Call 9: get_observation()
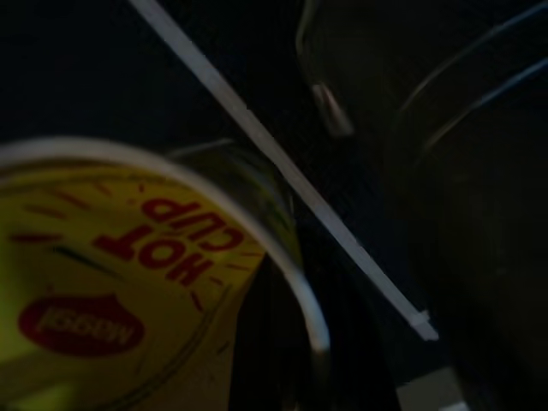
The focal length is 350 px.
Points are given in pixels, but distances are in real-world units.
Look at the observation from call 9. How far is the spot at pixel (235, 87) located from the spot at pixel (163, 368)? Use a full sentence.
Taking depth into account, the spot at pixel (235, 87) and the spot at pixel (163, 368) are 49.3 cm apart.
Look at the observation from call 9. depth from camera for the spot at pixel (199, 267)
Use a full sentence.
Looking through the camera, the spot at pixel (199, 267) is about 10.4 cm away.
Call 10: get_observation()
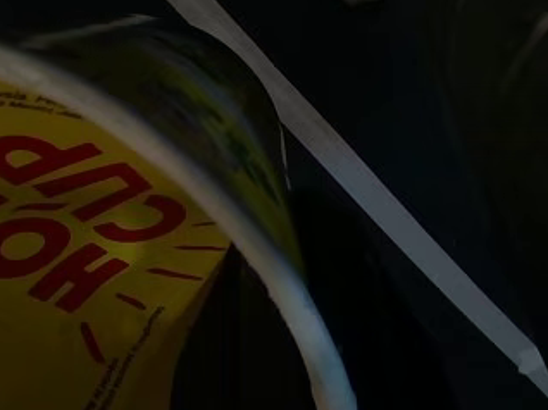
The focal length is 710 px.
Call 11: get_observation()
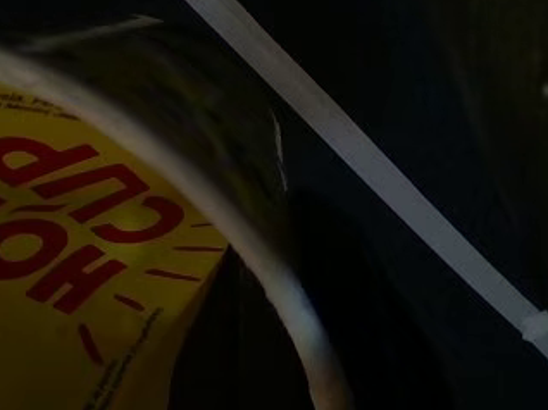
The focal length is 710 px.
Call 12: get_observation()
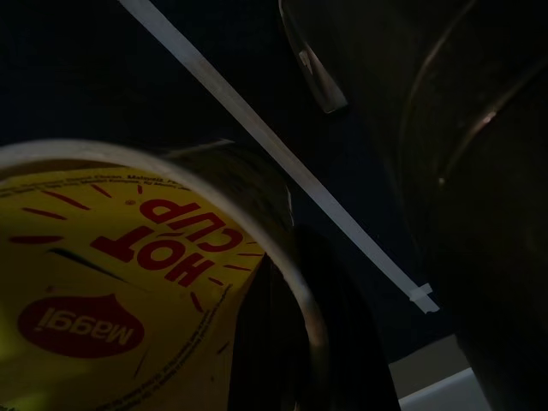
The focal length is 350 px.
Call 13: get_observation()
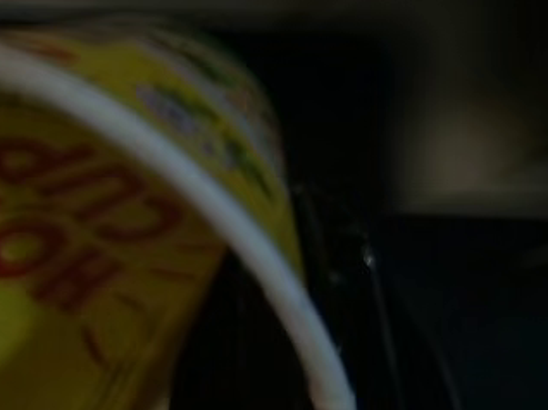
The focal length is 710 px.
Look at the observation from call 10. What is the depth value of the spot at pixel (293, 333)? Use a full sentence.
The spot at pixel (293, 333) has a depth from the camera of 6.1 cm.
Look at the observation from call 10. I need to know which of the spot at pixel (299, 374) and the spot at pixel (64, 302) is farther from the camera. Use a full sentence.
Of the spot at pixel (299, 374) and the spot at pixel (64, 302), the one with the larger depth is the spot at pixel (64, 302).
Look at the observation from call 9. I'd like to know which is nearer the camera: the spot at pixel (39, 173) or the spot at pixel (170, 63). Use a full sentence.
Between the spot at pixel (170, 63) and the spot at pixel (39, 173), the nearer to the camera turns out to be the spot at pixel (39, 173).
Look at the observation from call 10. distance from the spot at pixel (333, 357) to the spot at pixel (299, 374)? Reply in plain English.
Straight-line distance, the spot at pixel (333, 357) to the spot at pixel (299, 374): 0.6 cm.
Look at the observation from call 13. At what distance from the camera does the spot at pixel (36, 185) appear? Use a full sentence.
Looking through the camera, the spot at pixel (36, 185) is about 9.1 cm away.
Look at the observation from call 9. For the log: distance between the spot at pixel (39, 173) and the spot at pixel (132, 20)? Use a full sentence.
As the crow flies, the spot at pixel (39, 173) to the spot at pixel (132, 20) is 53.5 cm.
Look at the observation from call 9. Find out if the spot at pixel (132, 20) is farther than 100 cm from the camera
no
